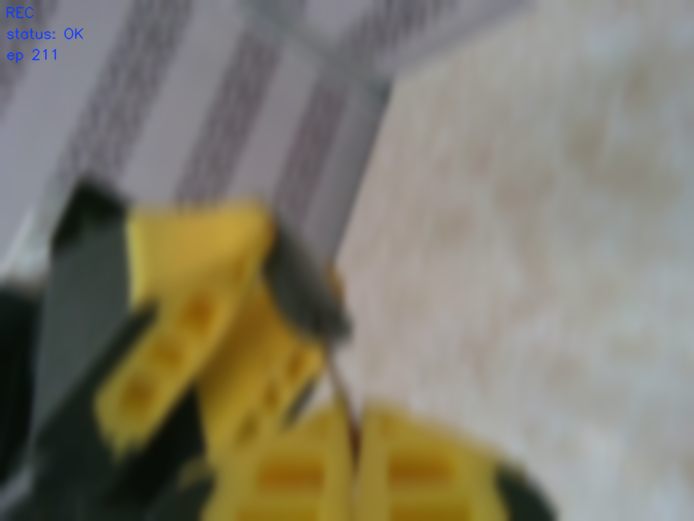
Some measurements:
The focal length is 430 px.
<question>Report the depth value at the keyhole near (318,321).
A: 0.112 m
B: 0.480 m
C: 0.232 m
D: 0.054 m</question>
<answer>A: 0.112 m</answer>
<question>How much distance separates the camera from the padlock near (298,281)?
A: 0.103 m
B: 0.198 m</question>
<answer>A: 0.103 m</answer>
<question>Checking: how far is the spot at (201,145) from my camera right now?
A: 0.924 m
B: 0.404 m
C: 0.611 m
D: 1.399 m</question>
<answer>C: 0.611 m</answer>
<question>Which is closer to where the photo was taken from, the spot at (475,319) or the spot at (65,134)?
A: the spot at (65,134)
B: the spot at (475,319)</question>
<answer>B: the spot at (475,319)</answer>
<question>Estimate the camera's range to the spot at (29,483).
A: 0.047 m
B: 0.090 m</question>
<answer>B: 0.090 m</answer>
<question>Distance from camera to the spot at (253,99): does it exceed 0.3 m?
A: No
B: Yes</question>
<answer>B: Yes</answer>
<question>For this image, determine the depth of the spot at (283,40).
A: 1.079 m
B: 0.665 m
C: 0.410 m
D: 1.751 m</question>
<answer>B: 0.665 m</answer>
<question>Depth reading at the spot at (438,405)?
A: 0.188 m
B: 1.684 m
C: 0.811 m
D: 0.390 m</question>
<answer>D: 0.390 m</answer>
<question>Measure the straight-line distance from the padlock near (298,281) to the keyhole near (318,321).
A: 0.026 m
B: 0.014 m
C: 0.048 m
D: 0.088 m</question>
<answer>B: 0.014 m</answer>
